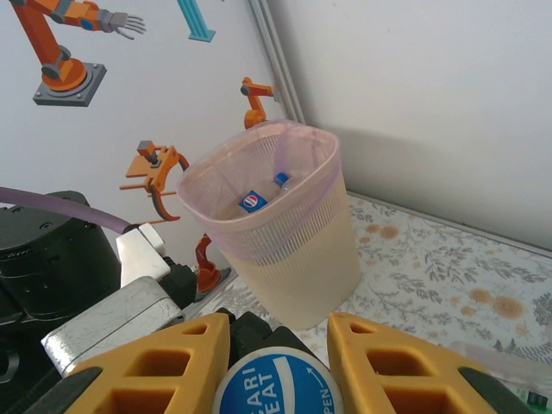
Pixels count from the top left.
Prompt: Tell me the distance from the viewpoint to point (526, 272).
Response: 57.2 cm

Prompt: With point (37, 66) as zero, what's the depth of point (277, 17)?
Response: 26.2 cm

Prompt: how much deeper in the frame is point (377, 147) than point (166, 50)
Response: 16.6 cm

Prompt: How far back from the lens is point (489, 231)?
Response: 70.7 cm

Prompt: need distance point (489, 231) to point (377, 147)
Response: 30.0 cm

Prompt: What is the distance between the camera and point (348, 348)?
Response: 7.0 cm

